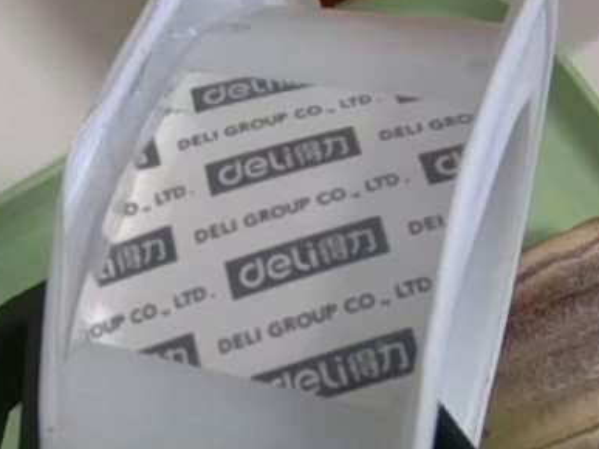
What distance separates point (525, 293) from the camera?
0.249 m

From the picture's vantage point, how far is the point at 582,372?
23.9 cm

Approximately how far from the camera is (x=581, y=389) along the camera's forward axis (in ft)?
0.776

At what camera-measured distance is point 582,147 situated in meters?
0.304

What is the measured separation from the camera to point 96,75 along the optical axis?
29.6 centimetres

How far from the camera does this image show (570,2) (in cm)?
32.5

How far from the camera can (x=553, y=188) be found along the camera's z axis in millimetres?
300

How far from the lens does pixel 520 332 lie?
243 mm
